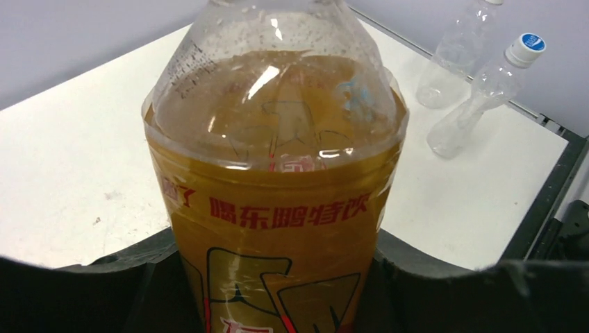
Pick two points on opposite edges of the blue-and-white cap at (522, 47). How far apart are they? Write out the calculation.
Real size ≈ 3.1 cm
Opposite edges: (515, 40), (535, 60)
Apparent size = √((535 − 515)² + (60 − 40)²) = 28 px
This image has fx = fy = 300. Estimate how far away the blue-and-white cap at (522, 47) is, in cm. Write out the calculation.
Distance = focal length × real size ÷ apparent size = 300 × 3.1 ÷ 28 = 33.2 cm
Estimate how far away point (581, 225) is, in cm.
43.5
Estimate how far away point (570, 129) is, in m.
0.574
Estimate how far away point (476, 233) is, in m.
0.428
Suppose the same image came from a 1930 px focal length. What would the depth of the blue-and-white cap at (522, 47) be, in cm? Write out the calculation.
Distance = focal length × real size ÷ apparent size = 1930 × 3.1 ÷ 28 = 213.7 cm
